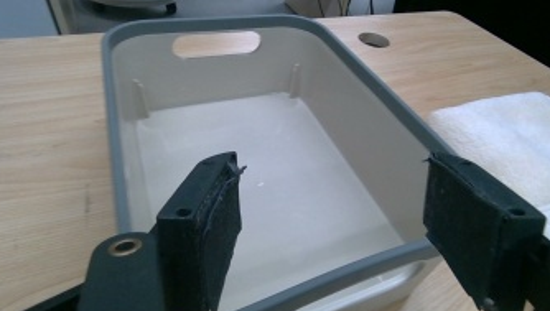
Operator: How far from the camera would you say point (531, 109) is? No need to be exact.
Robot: About 34 centimetres.
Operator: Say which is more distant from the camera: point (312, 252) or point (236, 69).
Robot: Point (236, 69) is further.
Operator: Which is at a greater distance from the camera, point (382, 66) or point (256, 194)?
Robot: I'd go with point (382, 66).
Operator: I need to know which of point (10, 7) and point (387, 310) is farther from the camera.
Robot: Farther: point (10, 7)
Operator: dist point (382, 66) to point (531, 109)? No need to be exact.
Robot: roughly 19 centimetres
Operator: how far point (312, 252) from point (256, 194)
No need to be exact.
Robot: Best guess: 7 centimetres.
